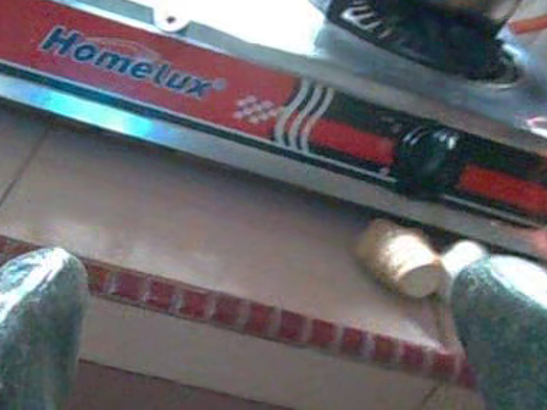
Prompt: What is the depth value of pixel [114, 307]?
Response: 31.7 cm

Prompt: How far does pixel [530, 229] lie from the point of view of this shot?
Response: 42.9 cm

Prompt: Can you tell how far pixel [392, 379] is from the camera?
Response: 34.5 cm

Prompt: Give me the range from the camera to pixel [77, 84].
Response: 36.1 cm

Prompt: How far into the scene is pixel [97, 128], counting from the camera?
Response: 37.3 cm

Prompt: From the viewpoint of this shot, is pixel [219, 344] under 20 cm away? (Y/N)
Response: N

Prompt: Length of the straight line joining pixel [97, 128] and pixel [392, 379]?
Response: 24.1 cm

Prompt: What's the distance from my viewpoint to pixel [436, 269]?
Response: 36.7 cm

